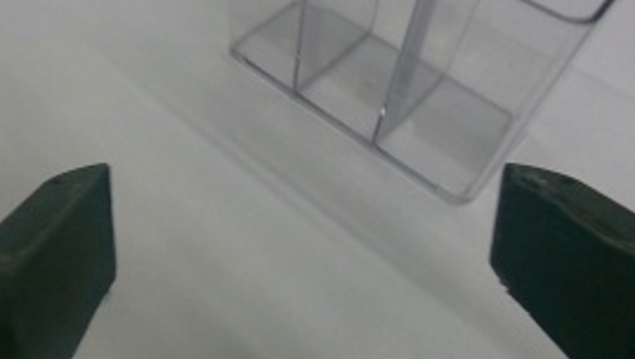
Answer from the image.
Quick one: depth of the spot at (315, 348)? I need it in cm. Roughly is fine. 16
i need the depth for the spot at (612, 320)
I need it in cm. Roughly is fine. 7
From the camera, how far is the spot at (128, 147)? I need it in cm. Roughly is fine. 20
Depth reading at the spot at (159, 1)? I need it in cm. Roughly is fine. 25
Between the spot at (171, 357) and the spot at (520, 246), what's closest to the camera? spot at (520, 246)
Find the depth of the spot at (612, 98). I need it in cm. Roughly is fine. 24
